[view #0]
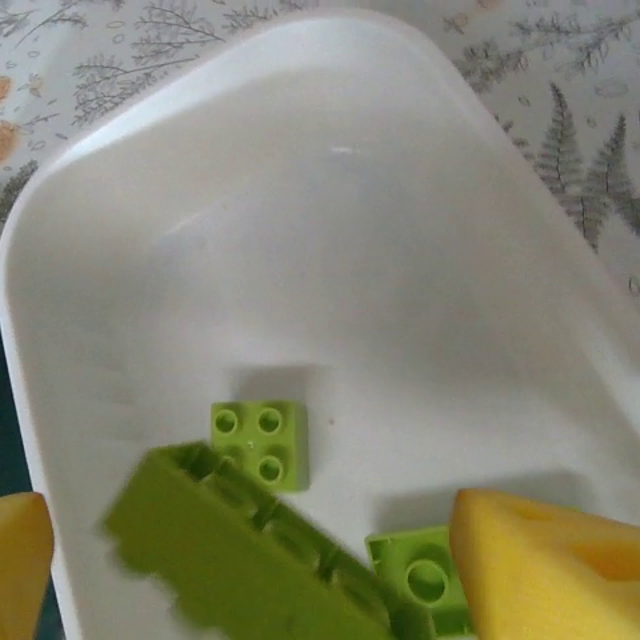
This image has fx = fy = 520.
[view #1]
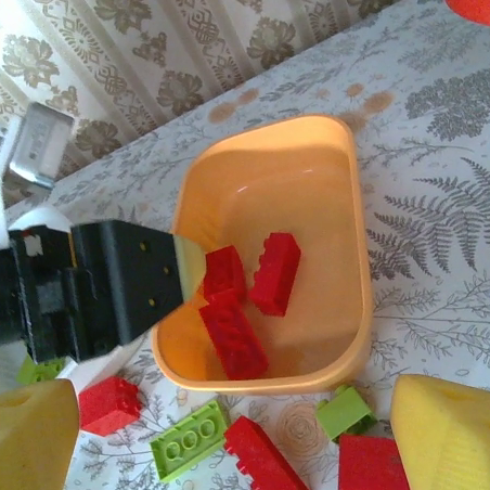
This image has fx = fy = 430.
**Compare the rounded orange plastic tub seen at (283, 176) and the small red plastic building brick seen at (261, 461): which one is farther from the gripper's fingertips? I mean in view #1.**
The rounded orange plastic tub

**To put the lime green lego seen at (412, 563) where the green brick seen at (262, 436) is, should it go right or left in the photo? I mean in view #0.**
Left

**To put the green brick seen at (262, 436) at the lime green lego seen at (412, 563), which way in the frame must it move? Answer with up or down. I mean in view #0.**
Down

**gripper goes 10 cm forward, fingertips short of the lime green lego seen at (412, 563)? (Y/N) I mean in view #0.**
N

